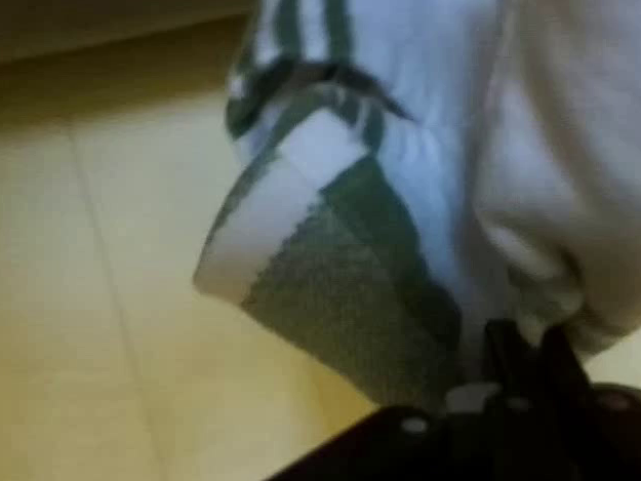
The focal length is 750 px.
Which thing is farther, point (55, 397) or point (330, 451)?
point (55, 397)

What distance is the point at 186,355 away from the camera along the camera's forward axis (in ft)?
1.261

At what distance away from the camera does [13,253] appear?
393 mm

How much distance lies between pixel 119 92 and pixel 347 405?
0.668 ft

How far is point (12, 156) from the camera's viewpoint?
404mm

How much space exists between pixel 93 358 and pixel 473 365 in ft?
0.865

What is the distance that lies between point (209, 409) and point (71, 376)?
0.226ft

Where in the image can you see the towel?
(636,106)

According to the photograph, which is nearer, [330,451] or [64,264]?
[330,451]

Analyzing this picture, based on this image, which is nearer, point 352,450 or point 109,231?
point 352,450

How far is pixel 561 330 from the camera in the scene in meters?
0.152

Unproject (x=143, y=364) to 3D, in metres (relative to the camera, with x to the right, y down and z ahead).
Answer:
(-0.088, 0.062, 0.383)

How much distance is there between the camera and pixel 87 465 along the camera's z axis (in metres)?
0.369

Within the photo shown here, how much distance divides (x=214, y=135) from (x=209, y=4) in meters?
0.094

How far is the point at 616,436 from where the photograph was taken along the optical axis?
0.363ft

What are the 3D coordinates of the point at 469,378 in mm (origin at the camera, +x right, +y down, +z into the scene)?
(34, 31, 166)

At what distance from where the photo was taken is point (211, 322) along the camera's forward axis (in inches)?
15.30

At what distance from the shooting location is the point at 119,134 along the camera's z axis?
409 mm
